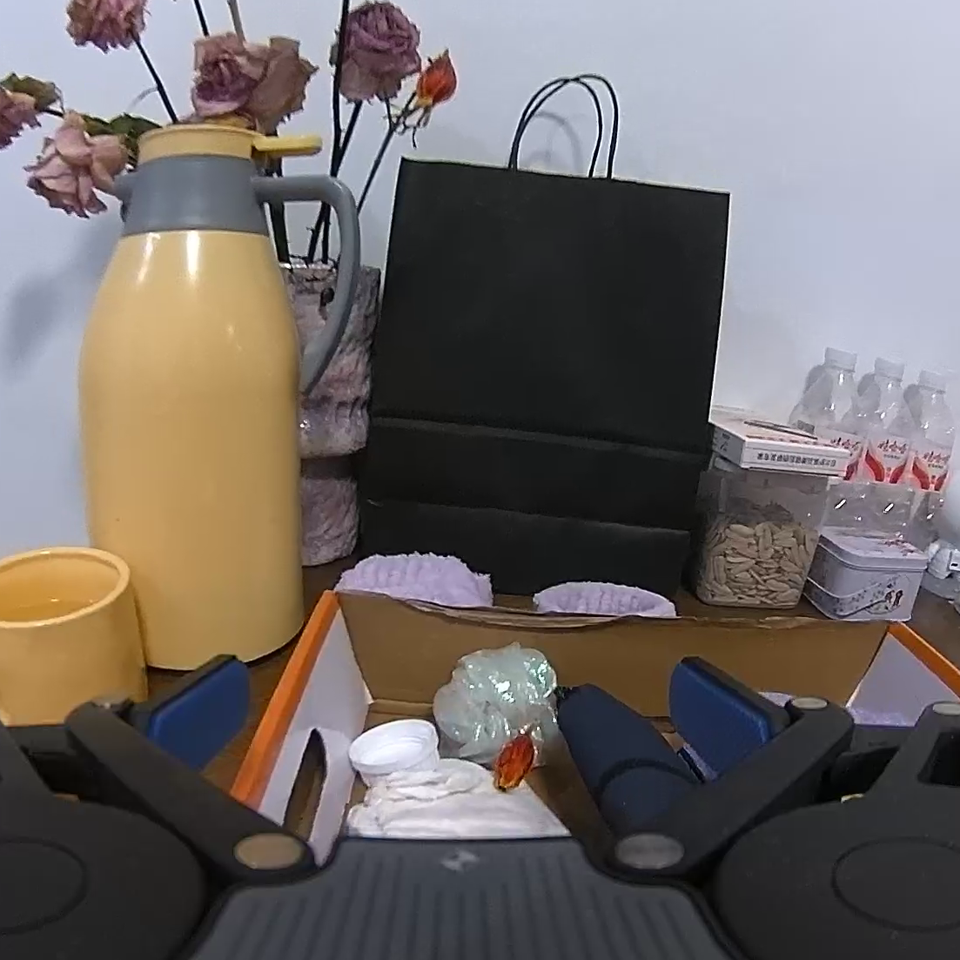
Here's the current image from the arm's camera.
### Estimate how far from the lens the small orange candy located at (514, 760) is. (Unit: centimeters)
26.4 cm

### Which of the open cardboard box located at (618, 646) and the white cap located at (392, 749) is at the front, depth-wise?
the white cap

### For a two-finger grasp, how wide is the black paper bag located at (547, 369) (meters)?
0.255 m

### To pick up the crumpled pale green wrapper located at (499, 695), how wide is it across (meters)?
0.058 m

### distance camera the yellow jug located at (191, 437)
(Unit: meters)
0.320 m

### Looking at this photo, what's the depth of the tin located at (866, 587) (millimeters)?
474 mm

